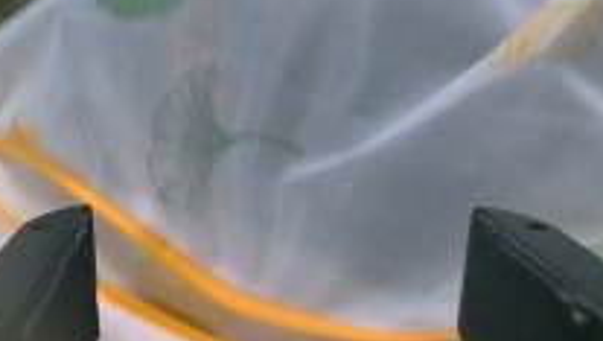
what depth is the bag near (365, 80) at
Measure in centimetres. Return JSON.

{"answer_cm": 23.6}

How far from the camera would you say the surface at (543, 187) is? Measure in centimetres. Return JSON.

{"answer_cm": 20.4}

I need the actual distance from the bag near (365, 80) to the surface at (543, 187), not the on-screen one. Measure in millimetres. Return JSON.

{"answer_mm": 71}

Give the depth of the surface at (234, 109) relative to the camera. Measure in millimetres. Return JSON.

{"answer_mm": 249}

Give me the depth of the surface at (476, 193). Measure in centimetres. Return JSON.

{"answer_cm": 21.0}

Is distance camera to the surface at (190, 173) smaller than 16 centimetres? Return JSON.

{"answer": false}

